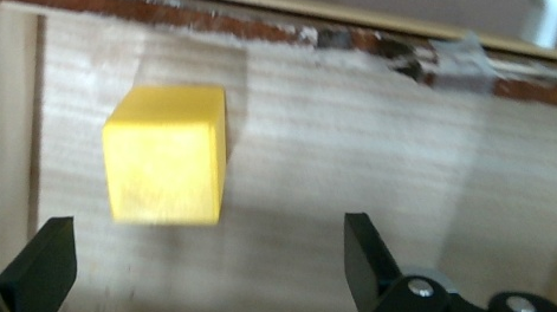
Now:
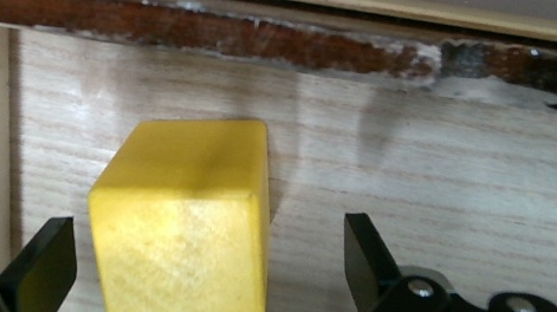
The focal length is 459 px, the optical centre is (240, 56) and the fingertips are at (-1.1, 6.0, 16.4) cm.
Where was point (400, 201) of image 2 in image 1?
[318, 146]
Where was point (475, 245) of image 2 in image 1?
[372, 178]
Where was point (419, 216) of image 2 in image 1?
[332, 157]
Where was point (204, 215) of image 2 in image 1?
[179, 140]
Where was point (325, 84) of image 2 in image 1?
[265, 61]
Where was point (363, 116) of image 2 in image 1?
[292, 84]
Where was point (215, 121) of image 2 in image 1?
[188, 86]
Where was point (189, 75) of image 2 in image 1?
[170, 52]
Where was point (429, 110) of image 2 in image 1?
[338, 80]
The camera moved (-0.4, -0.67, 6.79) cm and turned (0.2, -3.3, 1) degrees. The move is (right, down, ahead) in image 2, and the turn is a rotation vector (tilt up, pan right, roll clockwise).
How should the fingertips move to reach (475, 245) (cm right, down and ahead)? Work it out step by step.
In image 1: (372, 178)
Lens distortion: small
Without the rotation = (372, 178) rotated by (-0.2, 3.3, -1) degrees = (403, 179)
Disparity in x = 403 − 475 = -72 px
Pixels from centre = 403 − 240 = 163 px
Depth = (focal length × move right − pixels from centre × move ahead) / disparity = (459 × (-0.4) − 163 × 6.79) / (-72) = (-183.6 − 1106.77) / (-72) = -1290.37 / (-72) = 17.9 cm
Right of the camera ≈ 9.3 cm
Down from the camera ≈ 7.5 cm
From the fingertips = (right, down, depth) − fingertips = (9.3, 7.5, 17.9) − (-1.1, 6.0, 16.4) = (10.4, 1.5, 1.5) cm
Would closing now pinch that exact spot? no
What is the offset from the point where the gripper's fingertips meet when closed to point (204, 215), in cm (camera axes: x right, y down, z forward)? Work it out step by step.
In image 1: (179, 140)
Lens distortion: small
Without the rotation = (179, 140) rotated by (-0.2, 3.3, -1) degrees = (207, 142)
Disparity in y = 142 − 215 = -73 px
Pixels from centre = 142 − 56 = 86 px
Depth = (focal length × move down − pixels from centre × move ahead) / disparity = (459 × (-0.67) − 86 × 6.79) / (-73) = (-307.53 − 583.94) / (-73) = -891.47 / (-73) = 12.2 cm
Right of the camera = (x − centre x) × depth / focal length = (204 − 240) × 12.2 / 459 = -1.0 cm
Down from the camera = (y − centre y) × depth / focal length = (215 − 56) × 12.2 / 459 = 4.2 cm
From the fingertips = (right, down, depth) − fingertips = (-1.0, 4.2, 12.2) − (-1.1, 6.0, 16.4) = (0.1, -1.8, -4.2) cm
Would closing now pinch that exact spot? no
